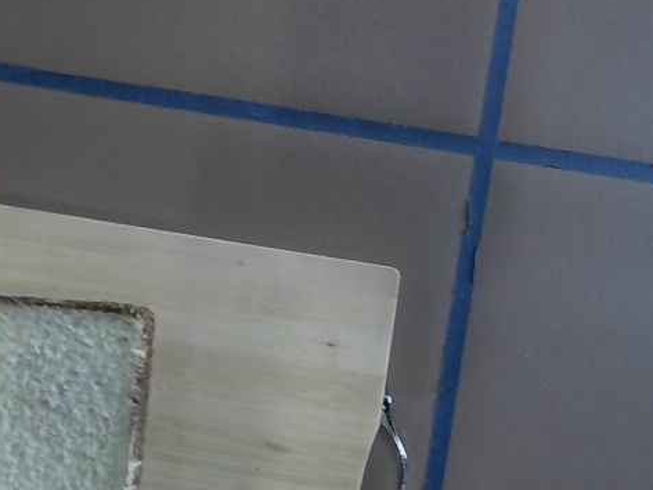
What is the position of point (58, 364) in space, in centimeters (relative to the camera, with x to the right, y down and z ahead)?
(-13.7, 6.1, 31.9)

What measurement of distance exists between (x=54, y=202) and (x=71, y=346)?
0.260 feet

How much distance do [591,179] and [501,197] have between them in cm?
4.9

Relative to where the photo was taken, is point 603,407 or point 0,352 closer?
point 0,352

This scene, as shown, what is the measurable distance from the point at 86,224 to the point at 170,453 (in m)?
0.126

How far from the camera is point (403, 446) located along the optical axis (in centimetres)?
33.5

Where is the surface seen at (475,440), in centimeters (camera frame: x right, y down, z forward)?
(7.9, 10.4, 33.8)

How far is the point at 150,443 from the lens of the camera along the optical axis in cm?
32.0

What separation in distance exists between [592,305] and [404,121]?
0.460ft

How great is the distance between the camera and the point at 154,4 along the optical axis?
35.1 cm

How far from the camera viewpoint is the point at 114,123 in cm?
34.5

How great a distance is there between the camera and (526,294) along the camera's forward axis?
34.5 centimetres

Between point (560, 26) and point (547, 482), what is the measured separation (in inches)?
9.59

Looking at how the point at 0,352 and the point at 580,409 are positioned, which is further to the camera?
the point at 580,409

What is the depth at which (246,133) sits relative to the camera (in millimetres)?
346

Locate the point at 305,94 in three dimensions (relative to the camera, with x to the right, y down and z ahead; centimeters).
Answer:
(-1.2, -8.1, 34.9)

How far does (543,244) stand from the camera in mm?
347

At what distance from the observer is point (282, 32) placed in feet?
1.155

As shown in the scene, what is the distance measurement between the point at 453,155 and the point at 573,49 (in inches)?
3.42

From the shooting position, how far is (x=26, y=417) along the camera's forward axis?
31.6 centimetres
